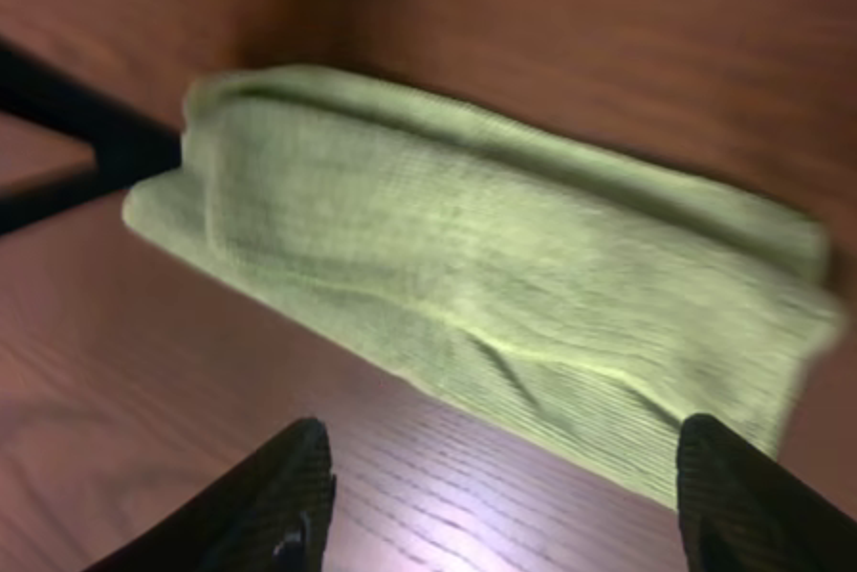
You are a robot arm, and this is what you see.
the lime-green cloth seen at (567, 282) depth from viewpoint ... 25.3 centimetres
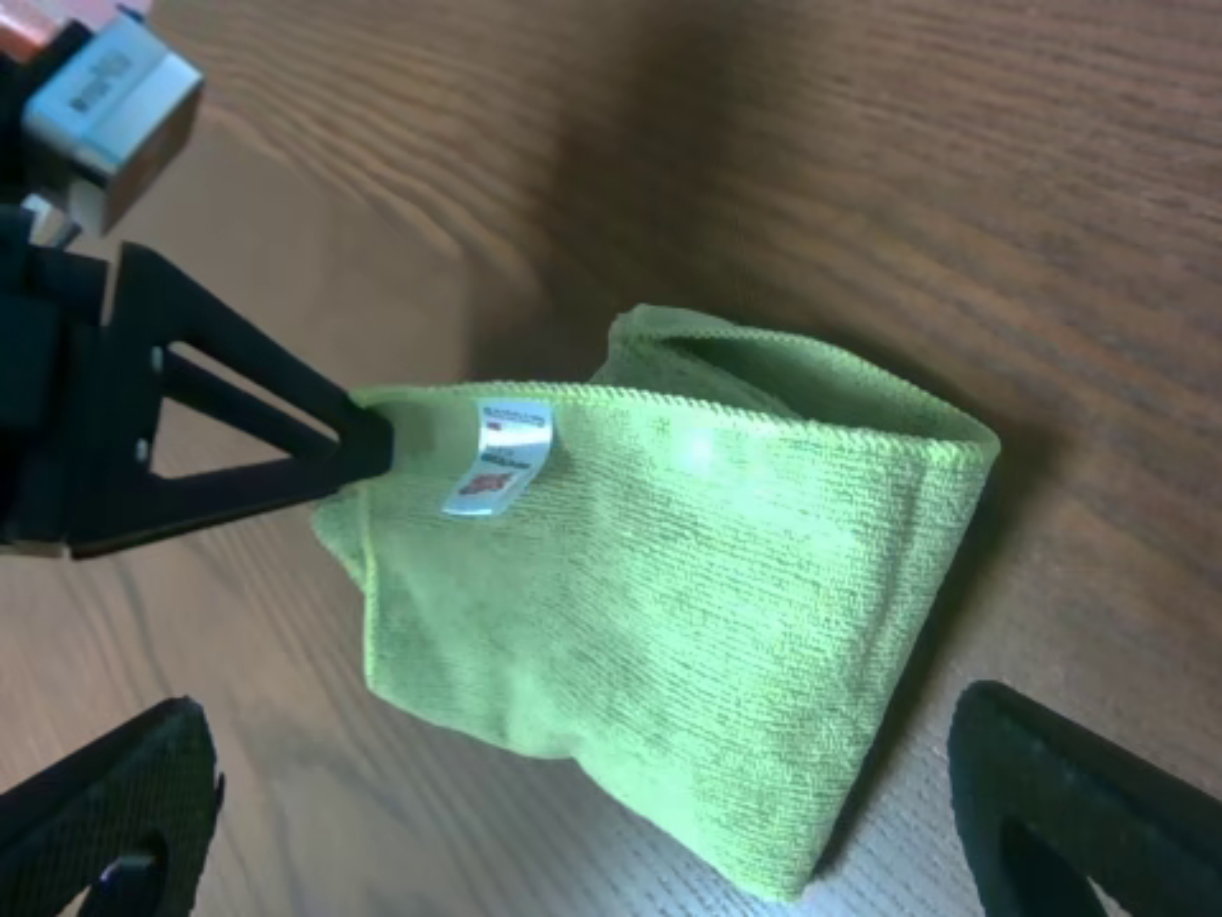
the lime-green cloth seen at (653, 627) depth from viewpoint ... 21.0 centimetres
